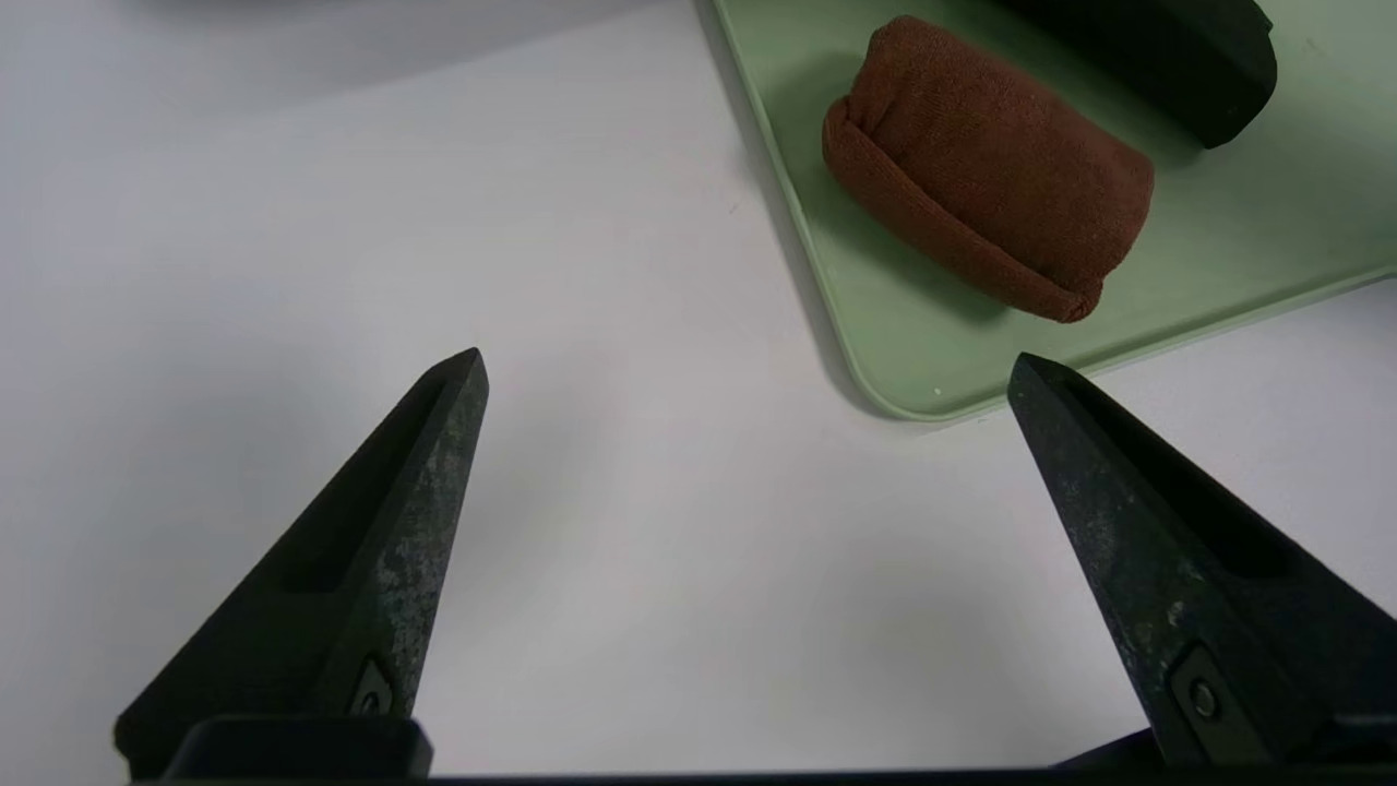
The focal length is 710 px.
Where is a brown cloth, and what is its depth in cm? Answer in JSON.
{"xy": [991, 176], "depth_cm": 24.8}
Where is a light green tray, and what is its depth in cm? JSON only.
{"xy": [1268, 233], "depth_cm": 31.0}
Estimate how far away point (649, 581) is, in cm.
28.0
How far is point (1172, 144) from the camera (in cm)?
31.5
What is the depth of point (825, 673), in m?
0.276
